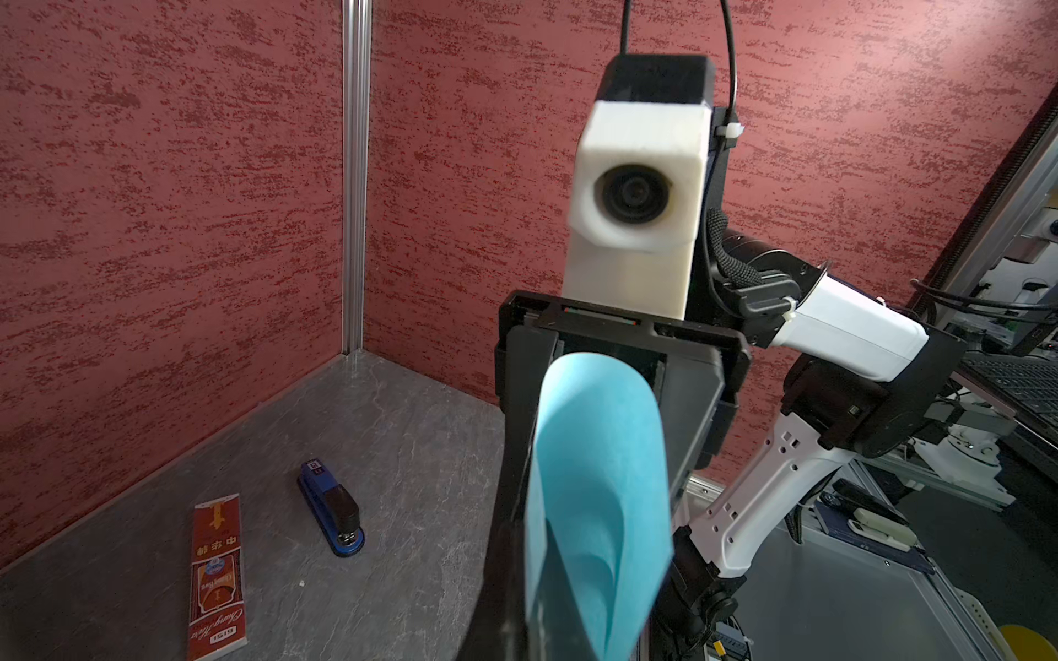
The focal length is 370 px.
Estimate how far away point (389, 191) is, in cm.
77.4
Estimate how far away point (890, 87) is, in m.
0.513
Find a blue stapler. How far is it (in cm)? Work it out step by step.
Pixel: (336, 515)
Endpoints: (310, 459), (356, 552)
Apparent size = √((356 − 310)² + (552 − 459)²) = 104 px
True size ≈ 15.0 cm
Depth = focal length × true size / apparent size = 370 × 15.0 / 104 = 53.4 cm
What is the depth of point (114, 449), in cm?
50.6
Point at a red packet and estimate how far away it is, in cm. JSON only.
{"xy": [217, 578], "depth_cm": 43.8}
